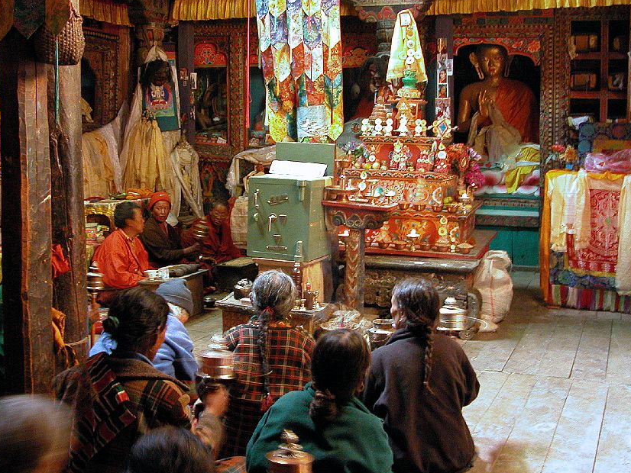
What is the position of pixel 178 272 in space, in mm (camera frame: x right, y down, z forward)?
(-1267, 335, 8317)

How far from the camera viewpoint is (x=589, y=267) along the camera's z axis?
8274 millimetres

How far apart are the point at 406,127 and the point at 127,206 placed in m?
2.95

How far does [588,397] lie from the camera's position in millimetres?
5942

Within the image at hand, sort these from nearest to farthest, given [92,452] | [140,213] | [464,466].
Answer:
[92,452], [464,466], [140,213]

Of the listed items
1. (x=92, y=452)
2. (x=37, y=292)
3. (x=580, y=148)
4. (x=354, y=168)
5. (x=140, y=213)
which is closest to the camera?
(x=92, y=452)

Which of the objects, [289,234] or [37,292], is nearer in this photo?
[37,292]

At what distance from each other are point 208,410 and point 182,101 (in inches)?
357

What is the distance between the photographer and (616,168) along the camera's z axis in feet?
27.3

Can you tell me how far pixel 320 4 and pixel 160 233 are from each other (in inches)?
119

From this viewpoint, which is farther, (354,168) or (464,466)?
(354,168)

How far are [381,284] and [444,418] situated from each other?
12.0ft

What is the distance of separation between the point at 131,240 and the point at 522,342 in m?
3.25

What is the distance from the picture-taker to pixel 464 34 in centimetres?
1091

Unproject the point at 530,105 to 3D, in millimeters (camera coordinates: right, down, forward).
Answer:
(2791, -1702, 11789)

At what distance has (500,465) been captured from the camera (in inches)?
189

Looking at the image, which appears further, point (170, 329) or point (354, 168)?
point (354, 168)

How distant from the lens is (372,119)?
877 centimetres

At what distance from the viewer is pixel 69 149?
4155 mm

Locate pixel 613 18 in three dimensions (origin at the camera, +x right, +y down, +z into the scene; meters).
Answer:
(3.45, -2.53, 10.54)

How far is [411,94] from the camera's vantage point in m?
8.69

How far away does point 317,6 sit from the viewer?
7.17 m

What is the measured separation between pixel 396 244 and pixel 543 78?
3.61 meters
